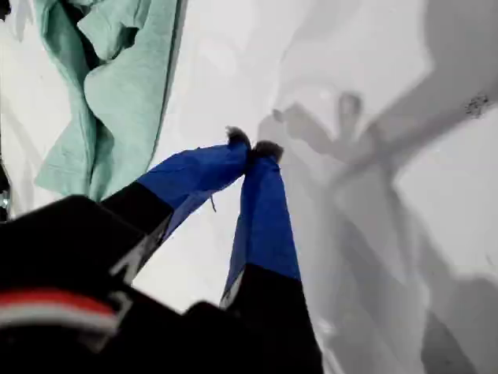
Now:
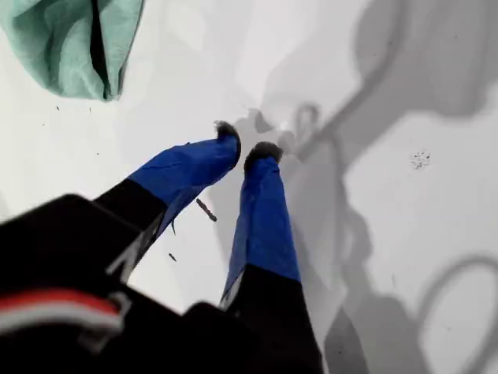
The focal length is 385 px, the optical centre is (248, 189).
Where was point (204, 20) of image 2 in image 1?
[225, 45]
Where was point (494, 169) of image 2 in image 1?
out of view
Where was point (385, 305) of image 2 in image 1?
[482, 301]
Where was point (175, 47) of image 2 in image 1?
[205, 79]
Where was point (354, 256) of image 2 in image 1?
[428, 246]
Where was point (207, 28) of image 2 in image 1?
[228, 50]
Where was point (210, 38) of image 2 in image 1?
[233, 58]
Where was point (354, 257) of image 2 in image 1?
[428, 247]
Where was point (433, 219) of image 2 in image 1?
out of view
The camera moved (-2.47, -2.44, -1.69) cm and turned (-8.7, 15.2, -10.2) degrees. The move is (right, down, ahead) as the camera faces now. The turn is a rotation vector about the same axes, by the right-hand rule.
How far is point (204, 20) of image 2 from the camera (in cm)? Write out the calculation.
In image 1: (225, 45)
Lens distortion: small
Corrected for the turn = (225, 45) rotated by (8.7, -15.2, 10.2) degrees = (148, -47)
Shift in y = -47 − 20 = -67 px
Pixels from centre = -47 − 189 = -236 px
Depth = (focal length × move down − pixels from centre × move ahead) ÷ shift = (385 × (-2.44) − (-236) × (-1.69)) ÷ (-67) = (-939.4 − 398.84) ÷ (-67) = -1338.24 ÷ (-67) = 20.0 cm
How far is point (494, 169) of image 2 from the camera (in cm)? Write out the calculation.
In image 1: out of view, so can't triangulate
Depth by eye ≈ 14.4 cm
